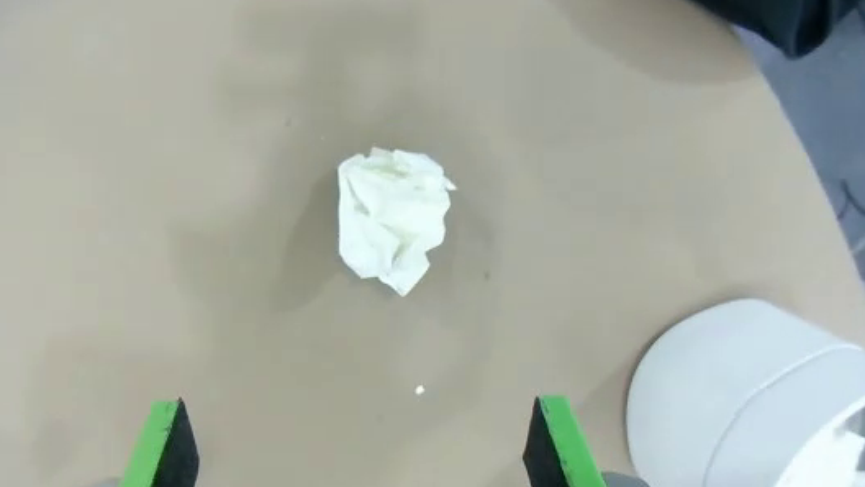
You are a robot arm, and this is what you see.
What's the actual width across the wad @ (394, 215) (cm)?
5.2cm.
